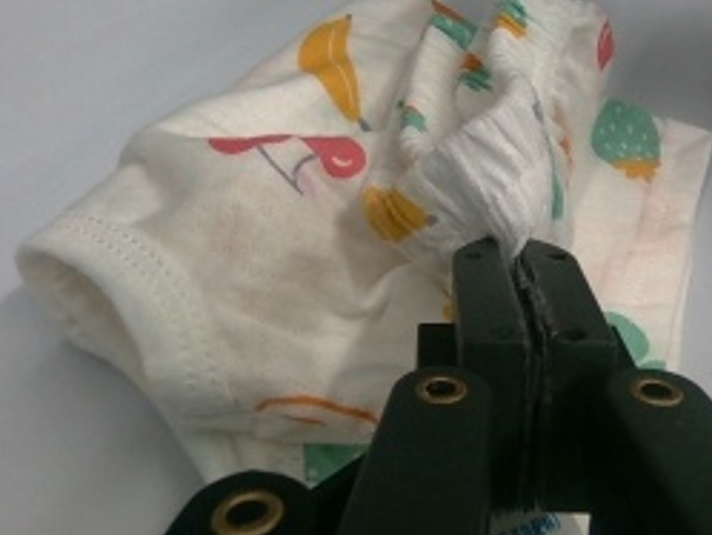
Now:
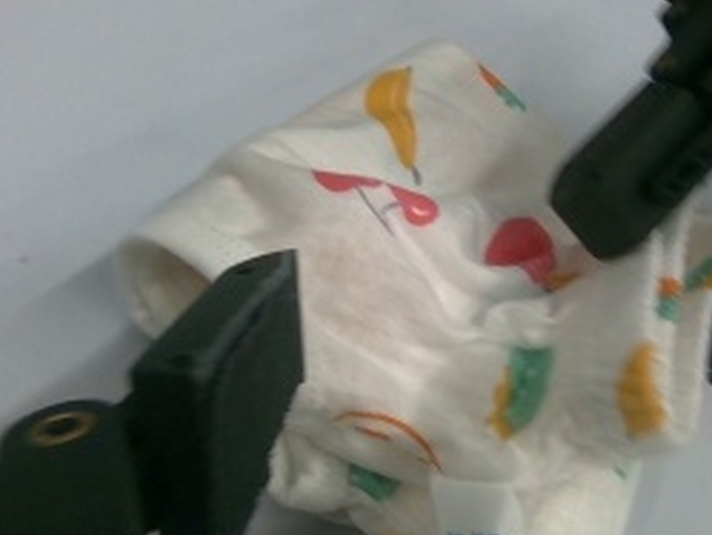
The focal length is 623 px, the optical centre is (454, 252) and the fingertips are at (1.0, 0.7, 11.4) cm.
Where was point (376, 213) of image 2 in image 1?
[280, 171]
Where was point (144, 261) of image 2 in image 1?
[51, 273]
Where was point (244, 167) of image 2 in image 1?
[143, 148]
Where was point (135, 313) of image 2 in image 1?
[68, 330]
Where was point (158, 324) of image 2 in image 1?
[90, 337]
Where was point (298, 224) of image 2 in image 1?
[189, 197]
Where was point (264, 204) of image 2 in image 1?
[162, 184]
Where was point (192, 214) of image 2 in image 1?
[81, 212]
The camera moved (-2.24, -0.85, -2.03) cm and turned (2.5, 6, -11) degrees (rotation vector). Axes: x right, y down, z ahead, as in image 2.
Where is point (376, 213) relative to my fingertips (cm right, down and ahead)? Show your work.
Match in image 1: (280, 171)
Lens distortion: small
Without the rotation = (280, 171) rotated by (-2.5, -6, 11) degrees = (226, 157)
Shift in x = 226 − 376 = -150 px
Pixels from centre = 226 − 454 = -228 px
Depth = (focal length × move right − pixels from centre × move ahead) ÷ shift = (623 × (-2.24) − (-228) × (-2.03)) ÷ (-150) = (-1395.52 − 462.84) ÷ (-150) = -1858.36 ÷ (-150) = 12.4 cm
Right of the camera = (x − centre x) × depth ÷ focal length = (376 − 454) × 12.4 ÷ 623 = -1.6 cm
Down from the camera = (y − centre y) × depth ÷ focal length = (213 − 252) × 12.4 ÷ 623 = -0.8 cm
Offset = (right, down, depth) − fingertips = (-1.6, -0.8, 12.4) − (1.0, 0.7, 11.4) = (-2.6, -1.5, 1.0) cm
If I closed now, would that point be between the fingertips? maybe
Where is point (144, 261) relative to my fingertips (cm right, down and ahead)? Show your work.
Match in image 1: (51, 273)
Lens distortion: small
Without the rotation = (51, 273) rotated by (-2.5, -6, 11) degrees = (-47, 213)
Shift in x = -47 − 144 = -191 px
Pixels from centre = -47 − 454 = -501 px
Depth = (focal length × move right − pixels from centre × move ahead) ÷ shift = (623 × (-2.24) − (-501) × (-2.03)) ÷ (-191) = (-1395.52 − 1017.03) ÷ (-191) = -2412.55 ÷ (-191) = 12.6 cm
Right of the camera = (x − centre x) × depth ÷ focal length = (144 − 454) × 12.6 ÷ 623 = -6.3 cm
Down from the camera = (y − centre y) × depth ÷ focal length = (261 − 252) × 12.6 ÷ 623 = 0.2 cm
Offset = (right, down, depth) − fingertips = (-6.3, 0.2, 12.6) − (1.0, 0.7, 11.4) = (-7.3, -0.5, 1.2) cm
If I closed now, would that point be between the fingertips? no
